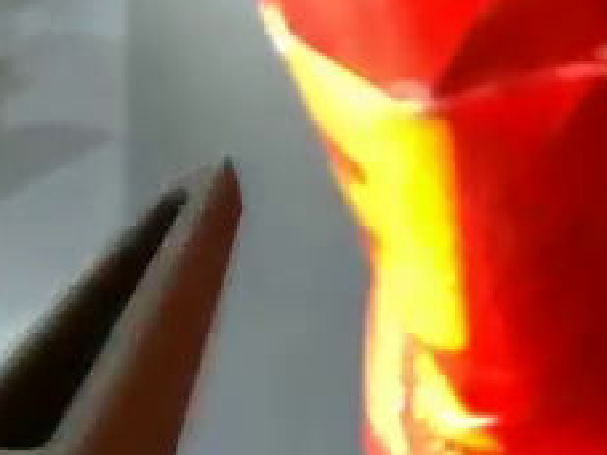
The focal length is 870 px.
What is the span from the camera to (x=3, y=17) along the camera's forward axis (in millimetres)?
351

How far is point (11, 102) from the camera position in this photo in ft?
1.025

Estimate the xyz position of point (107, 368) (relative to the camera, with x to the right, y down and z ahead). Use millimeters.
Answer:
(-18, 14, 92)

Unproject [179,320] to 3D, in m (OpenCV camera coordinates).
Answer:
(-0.013, 0.011, 0.106)

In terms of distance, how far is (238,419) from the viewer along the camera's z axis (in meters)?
0.203

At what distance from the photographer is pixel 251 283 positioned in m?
0.231

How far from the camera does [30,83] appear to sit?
0.318 meters

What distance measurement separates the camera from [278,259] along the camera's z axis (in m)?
0.234

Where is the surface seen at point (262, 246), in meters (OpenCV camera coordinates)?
(-0.009, 0.005, 0.240)

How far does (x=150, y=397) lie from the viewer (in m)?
0.098

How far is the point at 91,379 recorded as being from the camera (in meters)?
0.091

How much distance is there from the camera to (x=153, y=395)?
9.8 cm
